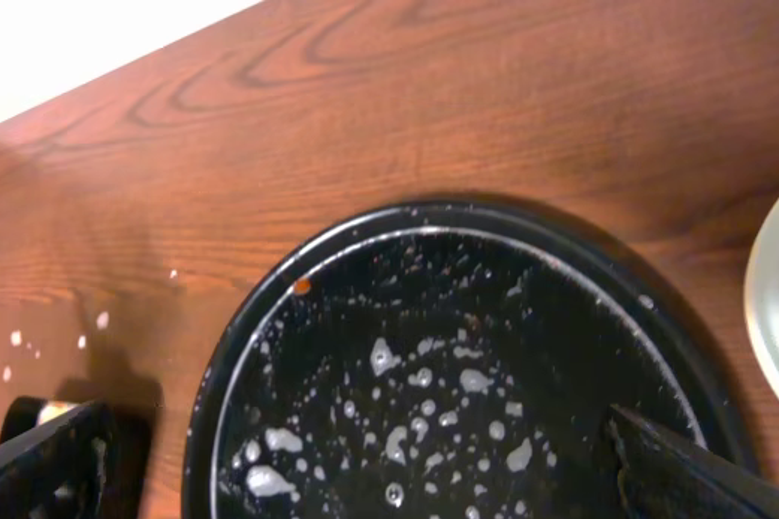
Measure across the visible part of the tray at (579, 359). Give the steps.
Physical size ≈ 34.2 cm
Edge pixels: (208, 367), (722, 367)
Size in pixels = 722 - 208 = 514 px
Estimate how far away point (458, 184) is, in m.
0.356
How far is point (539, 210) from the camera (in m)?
0.319
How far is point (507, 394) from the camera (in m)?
0.292
